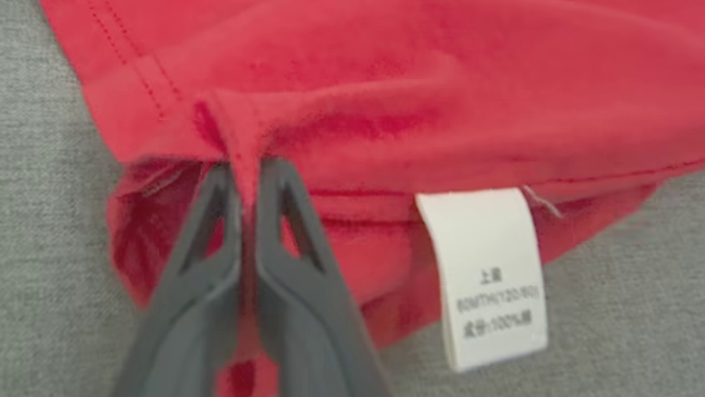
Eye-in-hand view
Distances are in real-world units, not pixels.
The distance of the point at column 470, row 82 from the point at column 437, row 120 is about 0.8 inches.
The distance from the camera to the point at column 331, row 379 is 2.7 inches.
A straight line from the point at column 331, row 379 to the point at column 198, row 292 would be 0.7 inches long.
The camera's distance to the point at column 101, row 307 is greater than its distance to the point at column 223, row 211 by 1.5 inches.
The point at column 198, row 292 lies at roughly 2.9 inches from the camera.
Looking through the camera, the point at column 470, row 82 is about 6.2 inches away.
